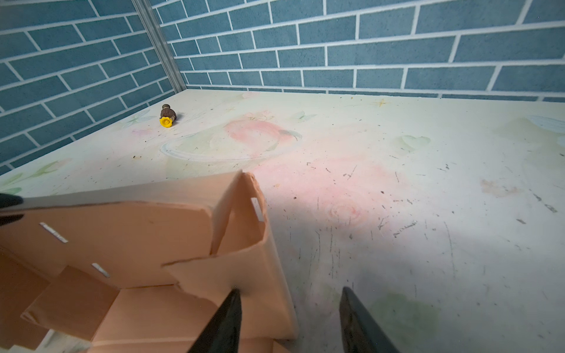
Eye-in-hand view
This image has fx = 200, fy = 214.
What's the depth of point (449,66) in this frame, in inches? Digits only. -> 13.1
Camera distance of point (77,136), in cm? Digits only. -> 54.1
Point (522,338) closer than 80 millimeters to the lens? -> nope
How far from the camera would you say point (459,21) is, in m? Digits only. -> 0.296
